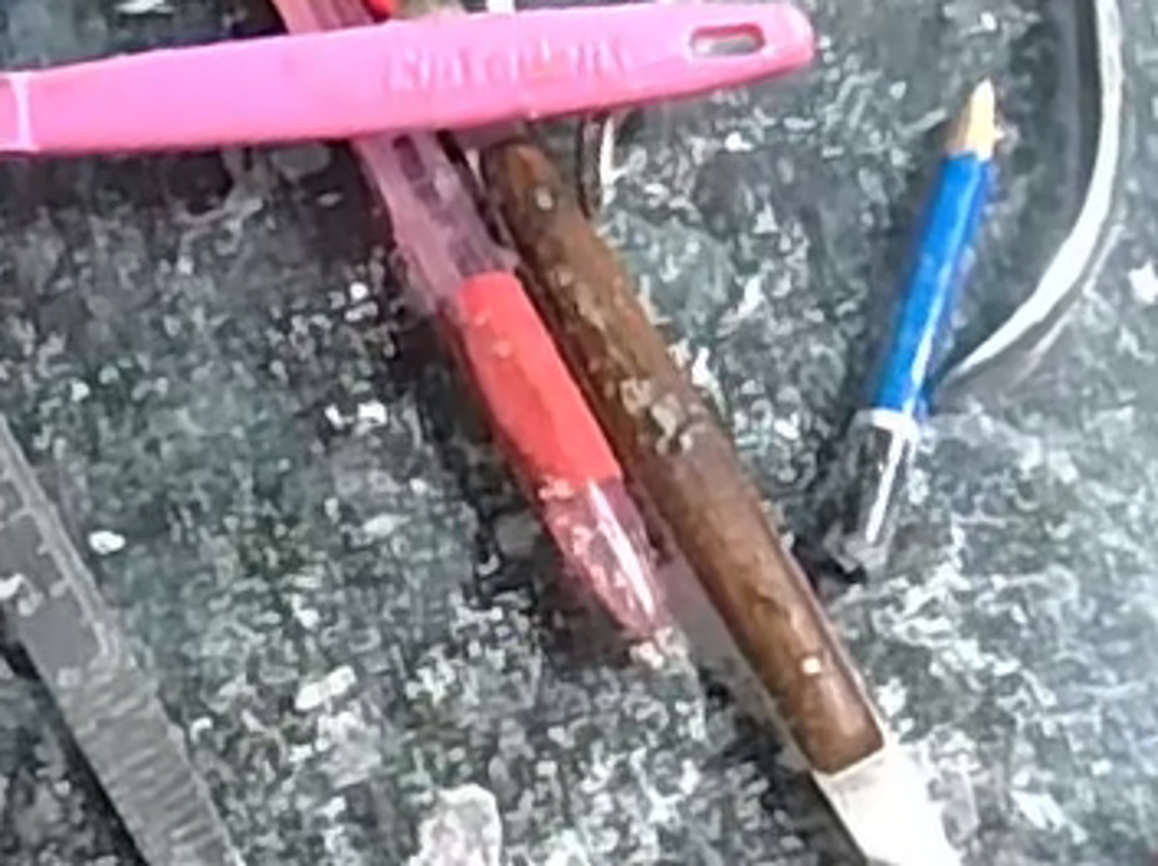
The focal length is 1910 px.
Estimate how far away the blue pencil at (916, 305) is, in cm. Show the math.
Edge pixels: (994, 94), (840, 572)
Real span across the line of sight ≈ 6.1 cm
Span in pixels = √((994 − 840)² + (572 − 94)²) = 502 px
Depth = focal length × real span ÷ span in pixels = 1910 × 6.1 ÷ 502 = 23.2 cm
